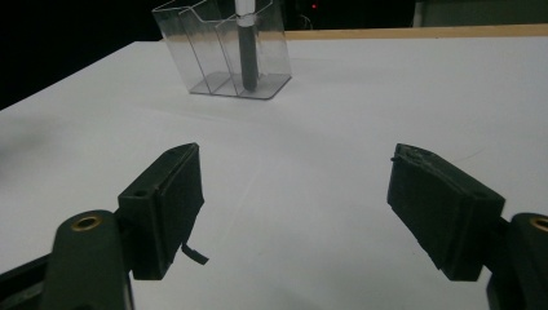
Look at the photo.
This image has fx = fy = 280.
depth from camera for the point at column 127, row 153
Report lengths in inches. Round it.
Approximately 11 in.
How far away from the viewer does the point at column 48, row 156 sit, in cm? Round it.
It's 31 cm away.
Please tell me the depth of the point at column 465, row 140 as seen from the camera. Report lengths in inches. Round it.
Approximately 8 in.
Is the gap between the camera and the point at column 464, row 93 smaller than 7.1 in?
No
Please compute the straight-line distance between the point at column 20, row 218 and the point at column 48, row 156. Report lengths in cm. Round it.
They're about 9 cm apart.
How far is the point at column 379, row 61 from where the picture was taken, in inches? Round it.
I'd say 13 in.
